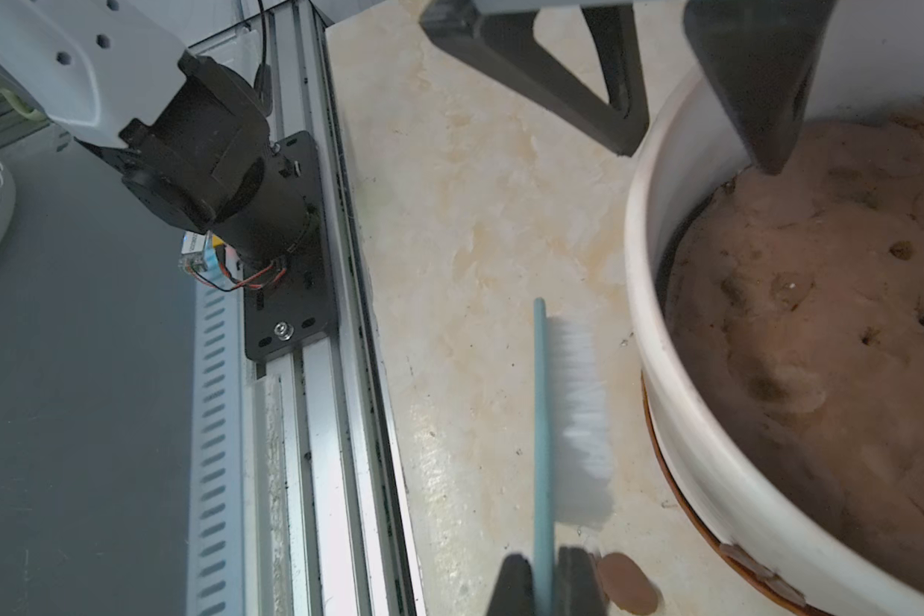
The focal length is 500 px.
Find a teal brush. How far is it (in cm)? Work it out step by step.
Location: (573, 447)
Endpoints: (533, 496), (610, 497)
Apparent size = sqrt((610 - 533)**2 + (497 - 496)**2) = 77 px
True size ~ 1.6 cm
Depth = focal length * true size / apparent size = 500 * 1.6 / 77 = 10.4 cm
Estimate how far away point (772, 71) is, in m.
0.103
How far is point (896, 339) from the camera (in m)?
0.167
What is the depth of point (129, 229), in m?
0.466
